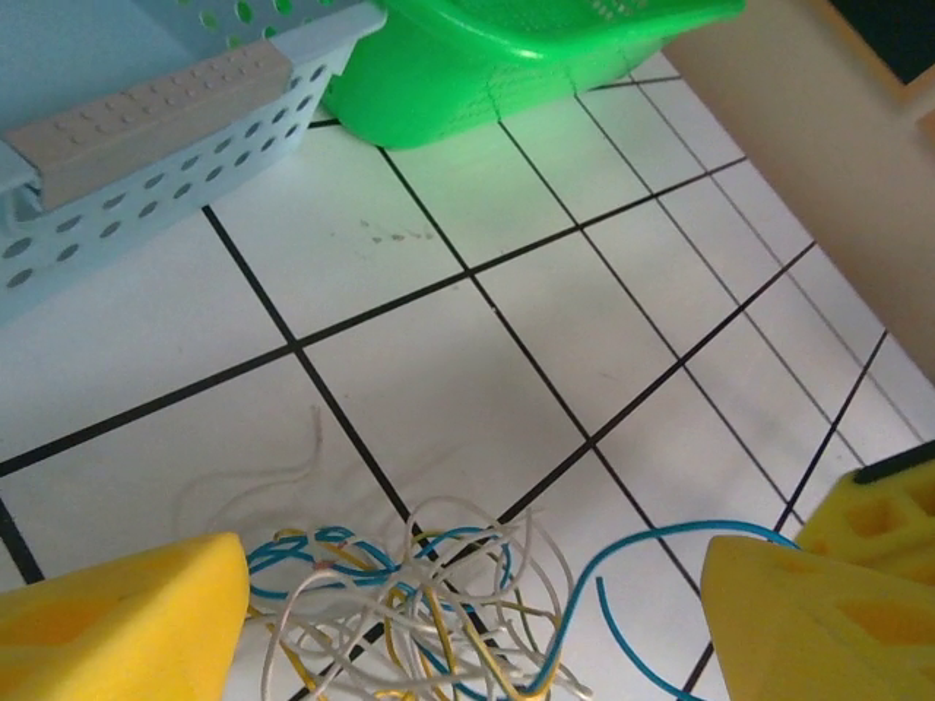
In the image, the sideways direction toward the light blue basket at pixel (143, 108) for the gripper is left.
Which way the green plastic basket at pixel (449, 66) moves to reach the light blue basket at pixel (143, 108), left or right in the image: left.
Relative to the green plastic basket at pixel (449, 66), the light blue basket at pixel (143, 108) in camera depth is closer.
